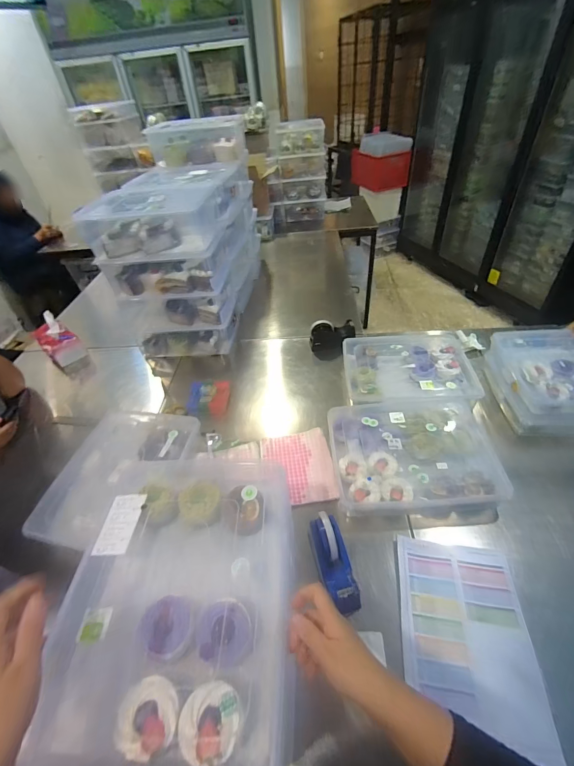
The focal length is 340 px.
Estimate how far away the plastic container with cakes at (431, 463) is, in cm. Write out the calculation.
Opposite edges: (333, 463), (495, 450)
Actual size ~ 40.1 cm
Size in the image = sqrt((495 - 333)**2 + (463 - 450)**2) = 163 px
Depth = focal length * actual size / size in the image = 340 * 40.1 / 163 = 83.6 cm
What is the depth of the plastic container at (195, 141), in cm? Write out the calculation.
Opposite edges: (147, 143), (245, 139)
Actual size ~ 37.7 cm
Size in the image = sqrt((245 - 147)**2 + (143 - 139)**2) = 98 px
Depth = focal length * actual size / size in the image = 340 * 37.7 / 98 = 130.8 cm
